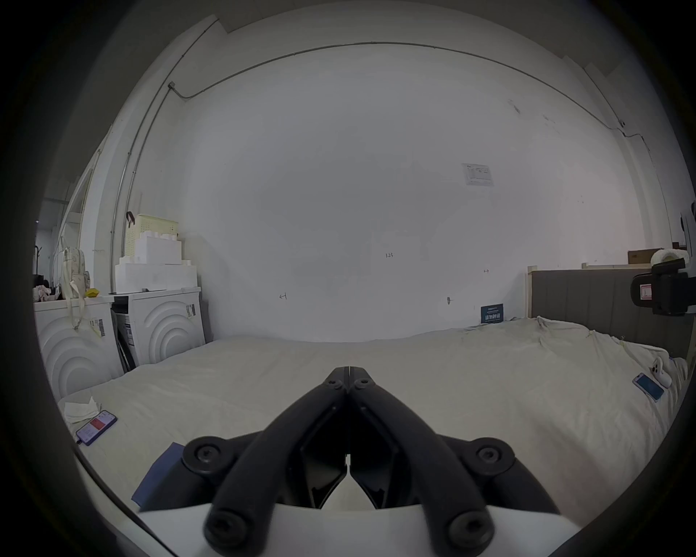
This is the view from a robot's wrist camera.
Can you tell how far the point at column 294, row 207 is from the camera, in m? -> 1.189 metres
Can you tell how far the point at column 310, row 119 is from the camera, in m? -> 1.163 metres
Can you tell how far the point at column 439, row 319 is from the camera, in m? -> 1.115 metres
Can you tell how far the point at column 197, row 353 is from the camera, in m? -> 0.803 metres
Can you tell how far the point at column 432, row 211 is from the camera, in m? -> 1.111 metres
